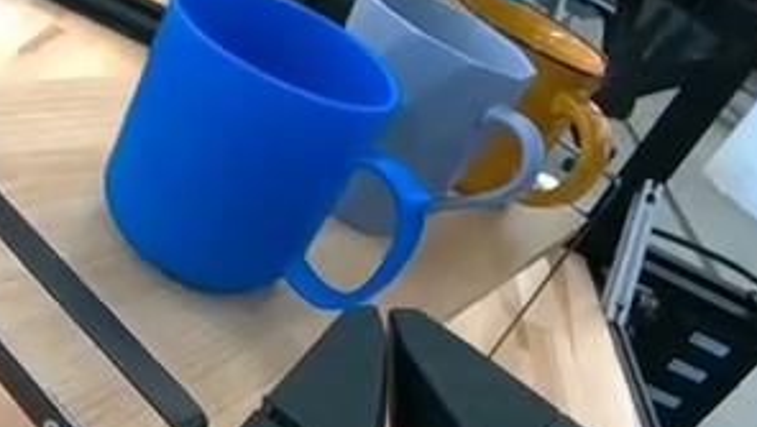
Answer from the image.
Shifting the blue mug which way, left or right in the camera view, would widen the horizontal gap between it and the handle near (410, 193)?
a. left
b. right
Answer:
a. left
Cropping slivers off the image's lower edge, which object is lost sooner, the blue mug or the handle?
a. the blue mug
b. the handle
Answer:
b. the handle
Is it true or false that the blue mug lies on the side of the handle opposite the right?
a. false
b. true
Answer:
b. true
